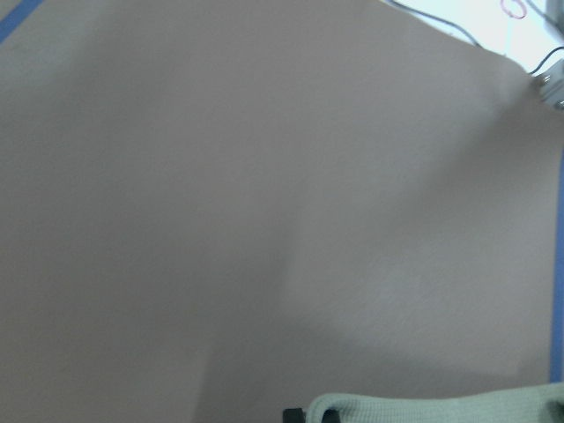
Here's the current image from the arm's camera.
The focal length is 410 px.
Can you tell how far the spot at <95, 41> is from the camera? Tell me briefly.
Looks like 25.9 centimetres.
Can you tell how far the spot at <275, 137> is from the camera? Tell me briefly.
Looks like 26.6 centimetres.
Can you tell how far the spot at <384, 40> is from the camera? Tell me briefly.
Looks like 32.8 centimetres.
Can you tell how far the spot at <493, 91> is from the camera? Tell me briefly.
Looks like 33.9 centimetres.
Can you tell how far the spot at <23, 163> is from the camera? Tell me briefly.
Looks like 21.8 centimetres.
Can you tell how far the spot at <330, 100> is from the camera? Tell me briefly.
Looks like 29.0 centimetres.
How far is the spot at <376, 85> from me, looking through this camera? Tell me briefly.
About 30.7 centimetres from the camera.
